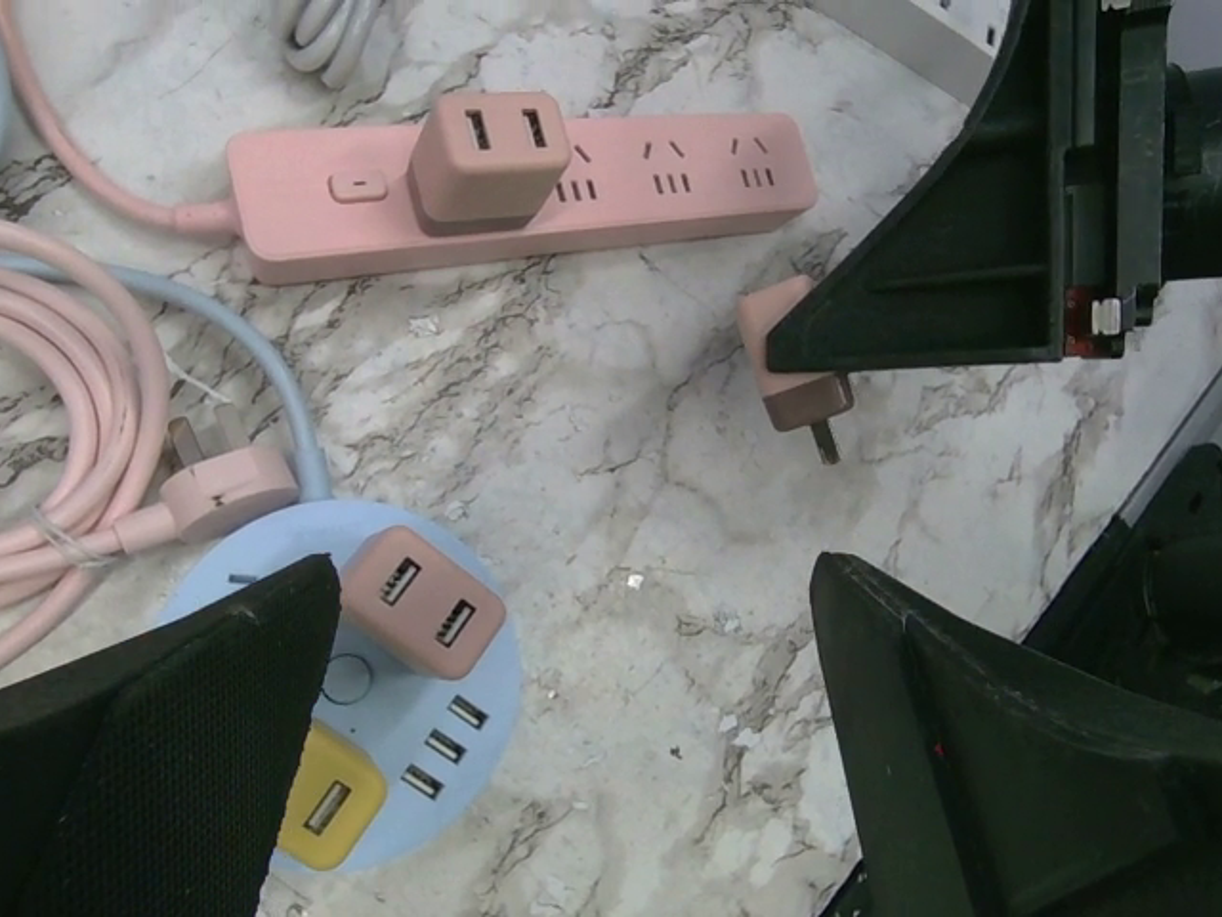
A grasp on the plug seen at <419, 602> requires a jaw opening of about 2.7 cm.
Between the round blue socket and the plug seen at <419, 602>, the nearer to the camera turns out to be the plug.
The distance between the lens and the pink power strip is 32.5 cm.
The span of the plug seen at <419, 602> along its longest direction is 4.2 cm.
